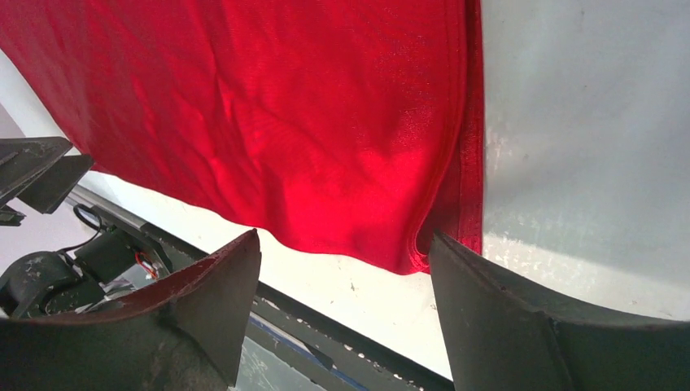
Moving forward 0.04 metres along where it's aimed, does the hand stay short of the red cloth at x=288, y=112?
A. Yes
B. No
A. Yes
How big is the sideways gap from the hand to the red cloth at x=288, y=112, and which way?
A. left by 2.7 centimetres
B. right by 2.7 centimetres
A. left by 2.7 centimetres
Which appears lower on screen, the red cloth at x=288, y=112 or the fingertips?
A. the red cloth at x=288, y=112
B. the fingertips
B. the fingertips
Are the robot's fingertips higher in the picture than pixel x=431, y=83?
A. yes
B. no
B. no
